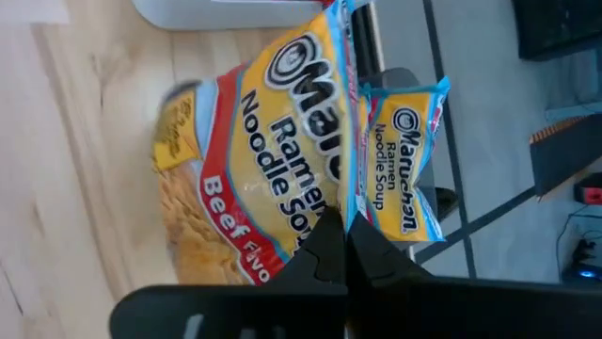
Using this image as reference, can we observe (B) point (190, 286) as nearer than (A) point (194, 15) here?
Yes

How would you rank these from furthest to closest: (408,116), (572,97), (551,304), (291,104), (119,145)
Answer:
(572,97) → (408,116) → (119,145) → (291,104) → (551,304)

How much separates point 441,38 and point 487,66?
0.447m

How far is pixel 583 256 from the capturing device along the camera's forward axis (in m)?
2.548

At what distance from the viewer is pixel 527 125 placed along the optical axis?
2097 millimetres

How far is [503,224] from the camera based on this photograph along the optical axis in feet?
6.339

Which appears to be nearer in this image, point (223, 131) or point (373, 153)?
point (223, 131)

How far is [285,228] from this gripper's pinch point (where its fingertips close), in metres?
0.019

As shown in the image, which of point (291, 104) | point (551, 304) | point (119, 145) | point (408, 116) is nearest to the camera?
point (551, 304)

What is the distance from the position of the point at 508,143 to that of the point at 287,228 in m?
2.295

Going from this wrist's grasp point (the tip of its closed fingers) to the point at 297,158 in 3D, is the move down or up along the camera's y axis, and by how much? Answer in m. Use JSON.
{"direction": "up", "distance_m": 0.023}

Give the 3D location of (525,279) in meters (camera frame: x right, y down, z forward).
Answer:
(1.525, 0.755, 2.085)

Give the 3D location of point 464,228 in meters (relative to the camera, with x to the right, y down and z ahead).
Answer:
(0.897, 0.327, 1.711)

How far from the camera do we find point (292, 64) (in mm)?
109

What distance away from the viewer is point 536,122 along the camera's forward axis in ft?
7.107

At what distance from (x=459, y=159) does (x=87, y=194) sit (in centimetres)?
180.2

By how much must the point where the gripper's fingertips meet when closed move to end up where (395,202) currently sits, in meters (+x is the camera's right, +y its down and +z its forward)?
(0.060, 0.007, 0.129)

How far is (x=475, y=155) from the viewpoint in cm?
177.4

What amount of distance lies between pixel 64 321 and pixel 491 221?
212.7cm

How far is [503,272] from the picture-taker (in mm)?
1938

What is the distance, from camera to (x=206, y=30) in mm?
246

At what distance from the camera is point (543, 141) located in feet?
7.273

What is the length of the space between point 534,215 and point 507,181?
457 mm

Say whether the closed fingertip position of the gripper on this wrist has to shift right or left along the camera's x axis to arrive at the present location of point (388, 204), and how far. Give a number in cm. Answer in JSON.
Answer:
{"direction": "right", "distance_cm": 5.5}

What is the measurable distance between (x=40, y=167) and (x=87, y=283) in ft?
0.270

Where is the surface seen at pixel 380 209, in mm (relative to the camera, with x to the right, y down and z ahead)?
(59, 31, 240)

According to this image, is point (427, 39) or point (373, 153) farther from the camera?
point (427, 39)
